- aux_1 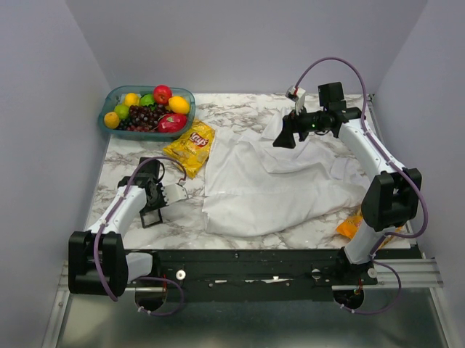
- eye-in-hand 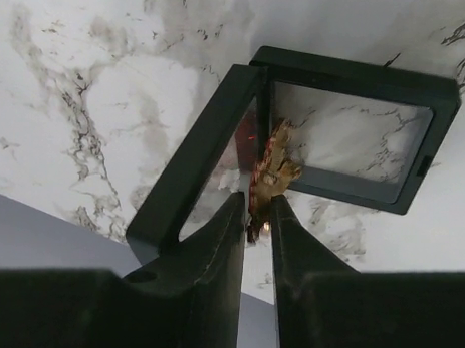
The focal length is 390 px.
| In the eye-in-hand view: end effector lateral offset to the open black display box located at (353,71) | Right by 3.2 centimeters |
